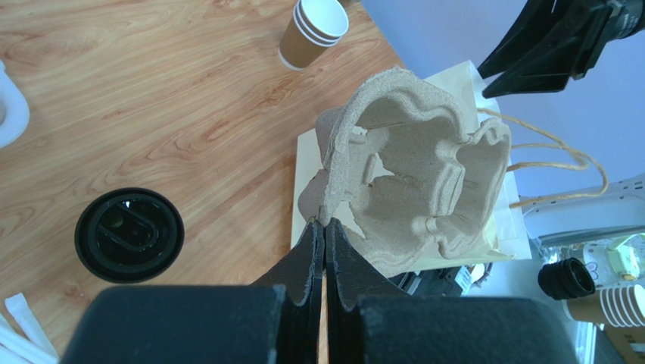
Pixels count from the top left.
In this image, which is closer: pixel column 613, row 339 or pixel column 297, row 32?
pixel column 297, row 32
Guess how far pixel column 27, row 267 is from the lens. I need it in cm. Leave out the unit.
32.4
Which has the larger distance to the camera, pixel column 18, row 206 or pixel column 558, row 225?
pixel column 558, row 225
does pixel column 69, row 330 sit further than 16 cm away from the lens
Yep.
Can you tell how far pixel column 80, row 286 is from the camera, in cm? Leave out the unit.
34.2
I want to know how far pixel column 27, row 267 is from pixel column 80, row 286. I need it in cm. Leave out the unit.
5.0
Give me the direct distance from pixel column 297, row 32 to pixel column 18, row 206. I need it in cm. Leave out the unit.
42.7
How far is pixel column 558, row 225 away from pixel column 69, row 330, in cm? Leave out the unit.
69.3
